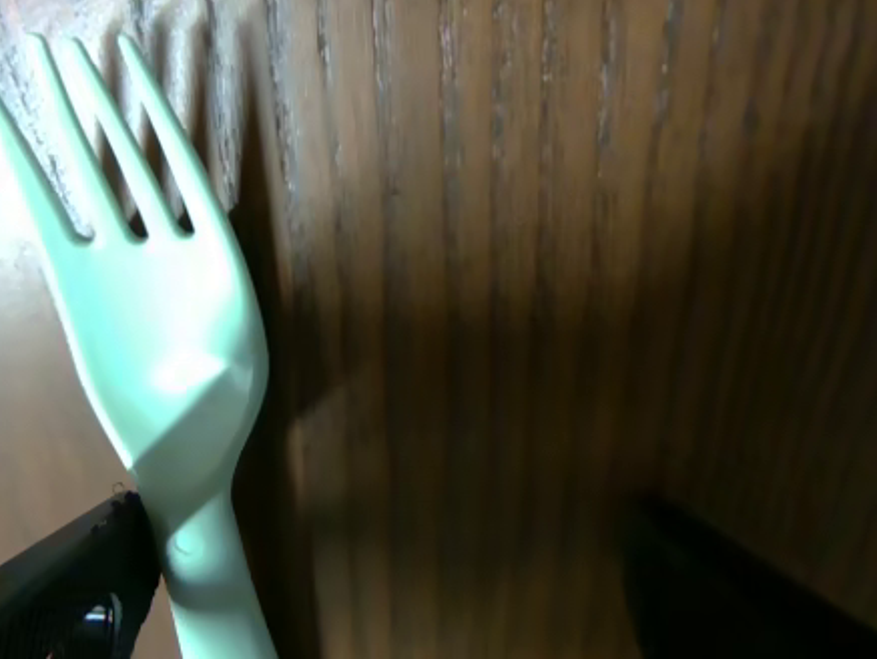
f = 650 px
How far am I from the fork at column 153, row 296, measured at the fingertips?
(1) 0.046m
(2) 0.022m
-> 1
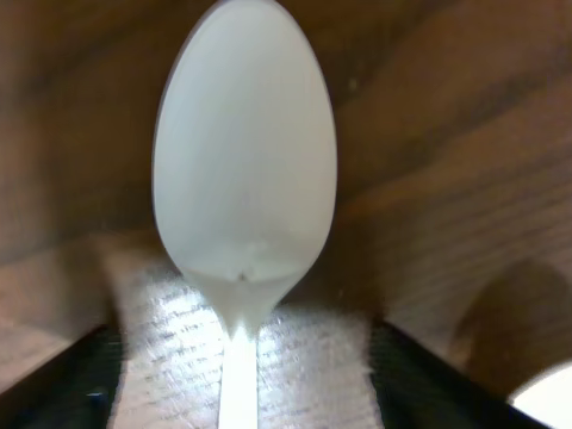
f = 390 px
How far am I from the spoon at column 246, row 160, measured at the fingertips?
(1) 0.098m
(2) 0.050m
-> 2
